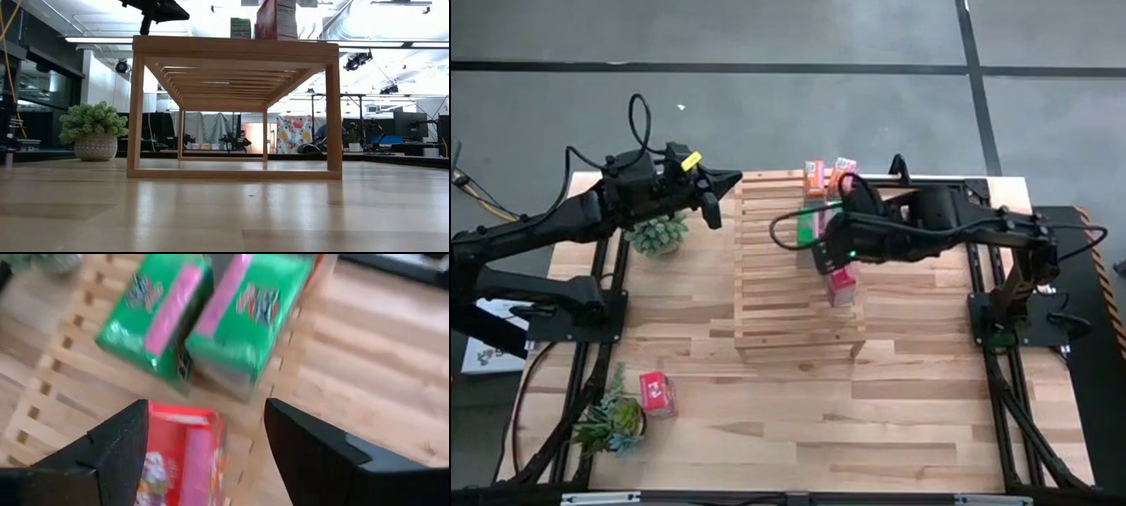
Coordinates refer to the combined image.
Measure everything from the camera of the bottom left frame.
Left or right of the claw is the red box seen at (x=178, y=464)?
left

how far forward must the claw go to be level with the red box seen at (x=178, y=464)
0.8 centimeters

